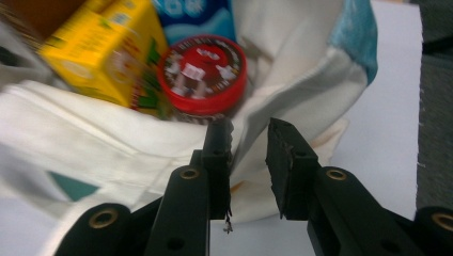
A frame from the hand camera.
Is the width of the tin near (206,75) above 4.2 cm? Yes.
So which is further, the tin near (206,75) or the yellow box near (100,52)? The tin.
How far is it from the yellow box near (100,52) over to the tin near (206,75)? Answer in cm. 6.5 cm.
